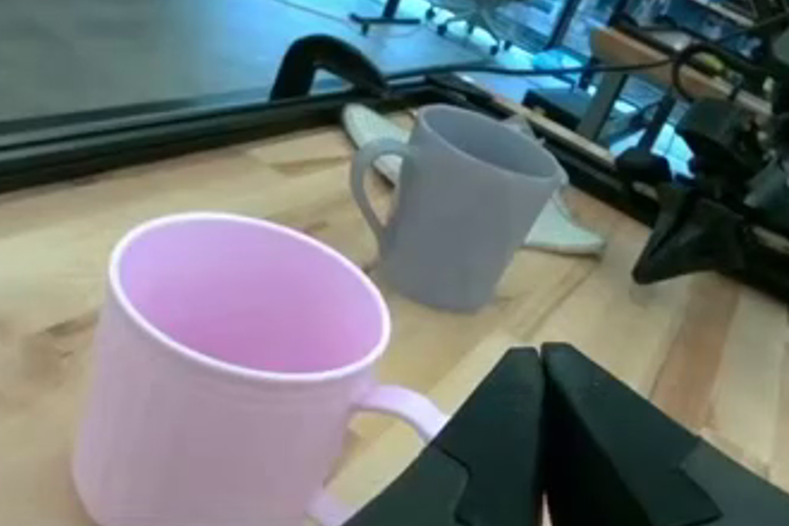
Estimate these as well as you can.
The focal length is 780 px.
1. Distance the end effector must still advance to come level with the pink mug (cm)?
15.3 cm
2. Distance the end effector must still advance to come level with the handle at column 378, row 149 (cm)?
32.5 cm
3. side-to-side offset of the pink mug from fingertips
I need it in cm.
Left by 9.0 cm
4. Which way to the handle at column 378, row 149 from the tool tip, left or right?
Left
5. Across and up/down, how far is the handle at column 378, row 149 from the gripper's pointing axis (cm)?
Left by 5.9 cm, down by 4.2 cm
